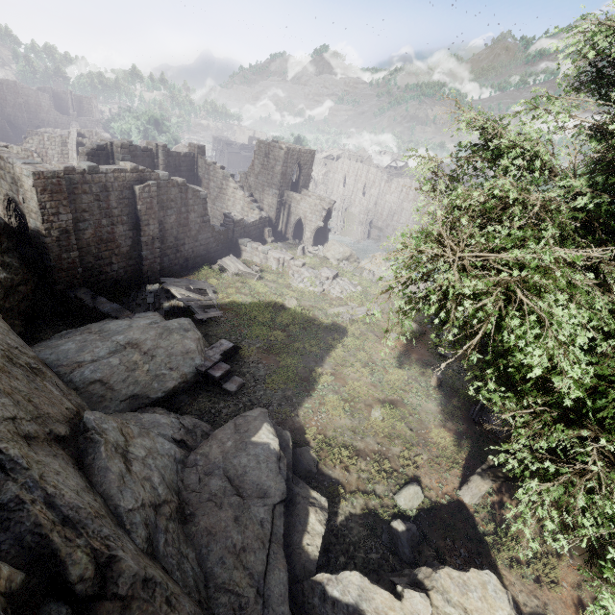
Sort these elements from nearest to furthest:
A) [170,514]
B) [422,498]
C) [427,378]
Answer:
[170,514] → [422,498] → [427,378]

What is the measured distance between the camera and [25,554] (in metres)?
4.14

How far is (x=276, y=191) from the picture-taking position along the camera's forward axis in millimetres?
34844

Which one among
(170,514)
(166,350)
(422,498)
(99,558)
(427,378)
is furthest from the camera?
(427,378)

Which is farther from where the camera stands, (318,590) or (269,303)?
(269,303)

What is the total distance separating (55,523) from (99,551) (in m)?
0.75

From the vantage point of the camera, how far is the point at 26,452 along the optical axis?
5168 mm

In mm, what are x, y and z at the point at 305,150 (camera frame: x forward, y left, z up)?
(35375, 276, 18074)

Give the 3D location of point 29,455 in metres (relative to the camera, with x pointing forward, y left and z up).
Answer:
(5.13, 4.64, -2.48)

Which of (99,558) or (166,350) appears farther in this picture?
(166,350)

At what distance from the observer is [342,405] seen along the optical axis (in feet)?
44.6

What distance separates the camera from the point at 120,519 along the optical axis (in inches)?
235

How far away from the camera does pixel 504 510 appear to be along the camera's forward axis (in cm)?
1030

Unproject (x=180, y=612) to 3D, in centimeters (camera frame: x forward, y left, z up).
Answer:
(458, 190, -455)

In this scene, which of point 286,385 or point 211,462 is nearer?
point 211,462

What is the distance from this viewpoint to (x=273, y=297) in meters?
22.0

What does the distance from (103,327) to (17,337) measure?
12.1 ft

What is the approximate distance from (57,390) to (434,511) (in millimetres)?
12252

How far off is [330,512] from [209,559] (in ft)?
13.8

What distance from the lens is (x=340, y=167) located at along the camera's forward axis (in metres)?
71.1

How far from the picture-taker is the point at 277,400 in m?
13.4

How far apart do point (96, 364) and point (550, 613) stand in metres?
16.0

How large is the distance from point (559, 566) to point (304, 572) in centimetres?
785
